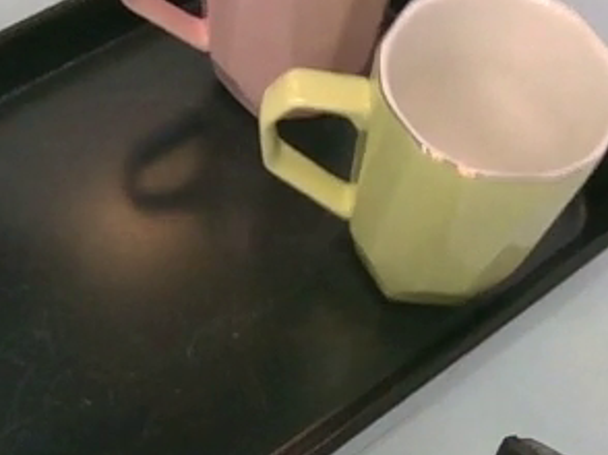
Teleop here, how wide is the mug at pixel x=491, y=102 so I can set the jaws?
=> 10.6 centimetres
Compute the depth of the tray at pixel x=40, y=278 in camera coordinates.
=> 37.5 centimetres
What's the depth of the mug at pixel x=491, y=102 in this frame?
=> 32.5 centimetres
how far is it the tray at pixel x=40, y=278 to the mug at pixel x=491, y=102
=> 19.3 centimetres
